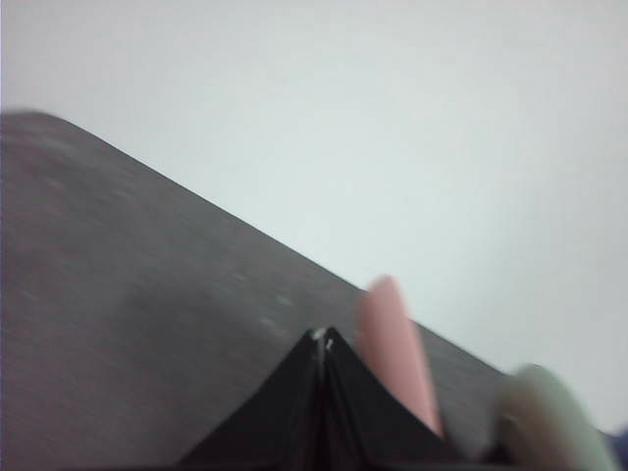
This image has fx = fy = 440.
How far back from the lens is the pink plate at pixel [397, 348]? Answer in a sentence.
Its depth is about 25.4 cm.
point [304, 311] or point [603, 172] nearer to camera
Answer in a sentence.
Point [304, 311] is closest.
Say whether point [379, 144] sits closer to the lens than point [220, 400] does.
No
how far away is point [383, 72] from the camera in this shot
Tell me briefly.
Roughly 66.4 cm from the viewpoint.
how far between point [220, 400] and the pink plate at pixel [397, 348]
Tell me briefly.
roughly 17.2 cm
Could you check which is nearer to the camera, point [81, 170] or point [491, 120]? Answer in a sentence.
Point [81, 170] is closer to the camera.
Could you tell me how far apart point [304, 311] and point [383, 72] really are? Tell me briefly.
About 37.0 cm apart.
